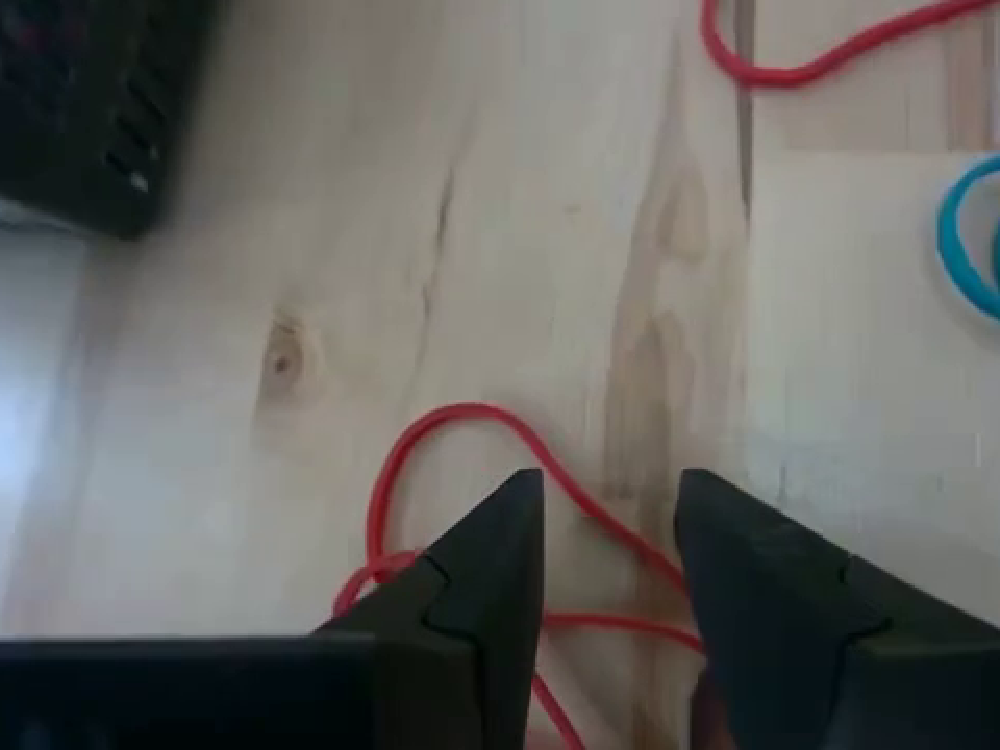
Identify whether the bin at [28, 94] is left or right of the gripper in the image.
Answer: Aligning the TCP with the bin at [28, 94] requires a shift to the left.
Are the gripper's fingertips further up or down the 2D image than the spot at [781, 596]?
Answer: In the 2D image, the gripper's fingertips appear further up.
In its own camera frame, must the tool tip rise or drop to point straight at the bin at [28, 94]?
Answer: From the wrist cam's viewpoint, getting the tool on the bin at [28, 94] means going up.
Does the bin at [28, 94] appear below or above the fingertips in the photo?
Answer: In the photo, the bin at [28, 94] is above the fingertips.
